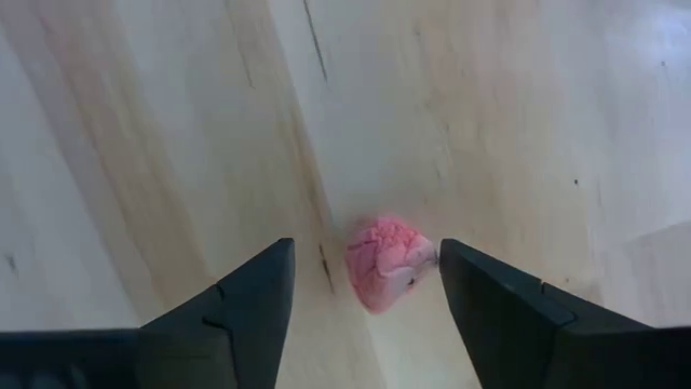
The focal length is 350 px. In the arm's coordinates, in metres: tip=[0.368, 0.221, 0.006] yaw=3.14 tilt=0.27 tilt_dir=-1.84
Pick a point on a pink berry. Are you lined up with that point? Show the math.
Pink berry: pixel (385, 263)
Spot straight below the gripper: (378, 252)
Offset right in the image: about 0.002 m
Offset up in the image: about -0.003 m
Image right, in the arm's axes = (cos(yaw), sin(yaw)) = (cos(3.14), sin(3.14)) = (-1.000, 0.002)
Image up, in the arm's axes = (-sin(yaw), cos(yaw)) = (-0.002, -1.000)
Move = offset right * image right + offset up * image up = 0.002 * (-1.000, 0.002) + (-0.003) * (-0.002, -1.000) = (-0.002, 0.003) m
Goal = tip + move = (0.368, 0.221) + (-0.002, 0.003) = (0.366, 0.224) m
Length of the move = sqrt((-0.002)^2 + 0.003^2) = 0.004 m
Lined up (within 0.02 m)? 0.004 < 0.02, so yes
